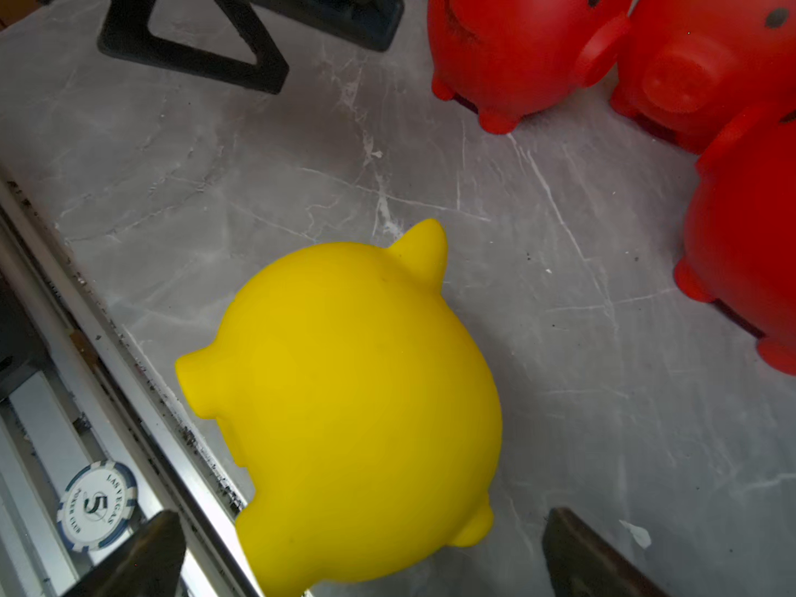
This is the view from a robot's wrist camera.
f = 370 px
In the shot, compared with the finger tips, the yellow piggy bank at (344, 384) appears higher.
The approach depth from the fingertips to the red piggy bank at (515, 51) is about 7.0 inches.
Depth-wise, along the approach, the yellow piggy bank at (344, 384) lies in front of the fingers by 0.9 inches.
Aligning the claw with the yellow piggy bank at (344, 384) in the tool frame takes 0.2 inches to the left and 1.1 inches up.
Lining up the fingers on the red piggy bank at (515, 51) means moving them 3.2 inches to the right and 4.8 inches up.
